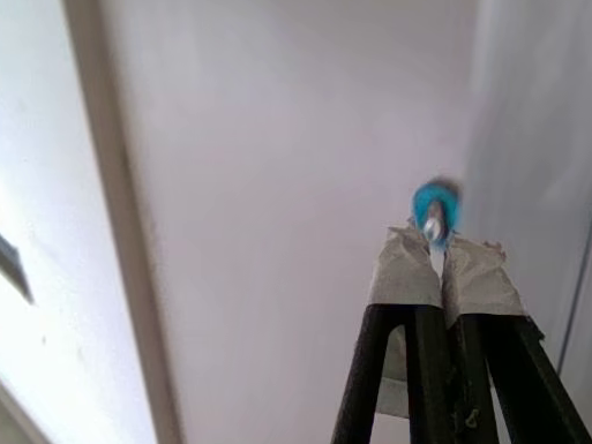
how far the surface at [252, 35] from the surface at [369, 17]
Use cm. I'd say 13.7 cm.
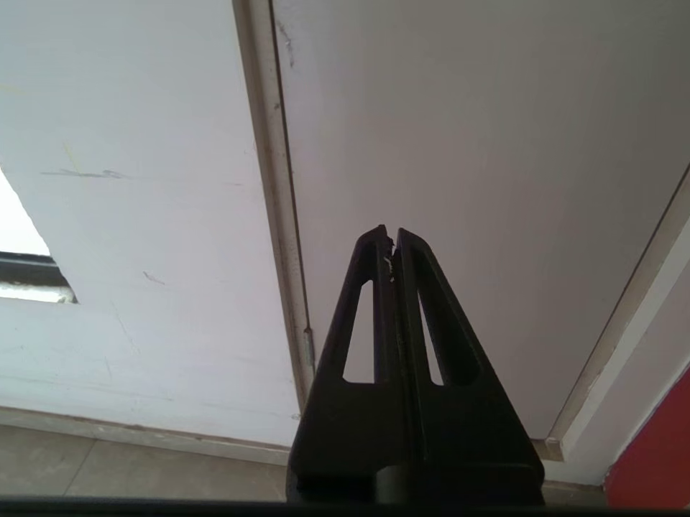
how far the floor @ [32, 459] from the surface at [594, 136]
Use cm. I'd say 138.3 cm.
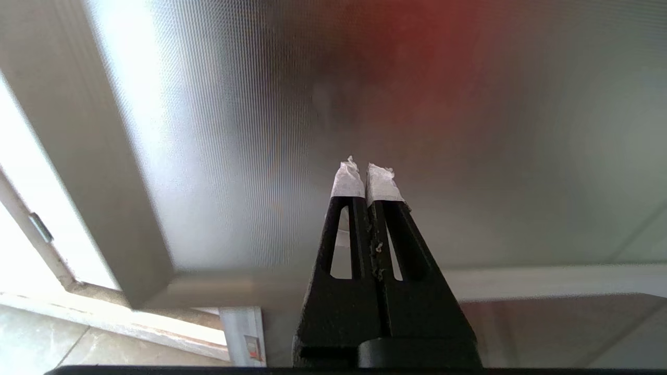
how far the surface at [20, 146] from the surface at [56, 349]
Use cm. I'd say 70.9 cm.
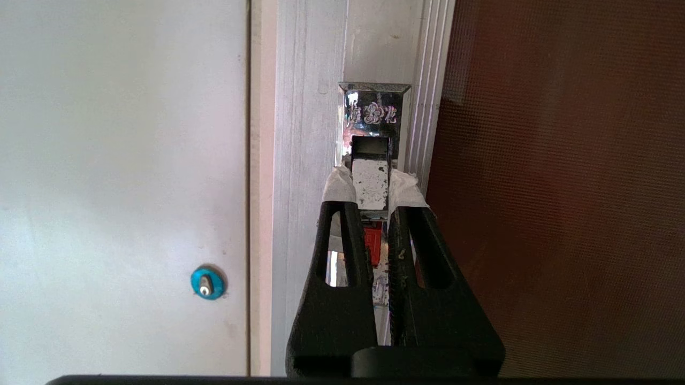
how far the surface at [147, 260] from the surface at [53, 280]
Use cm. I'd say 15.7 cm.
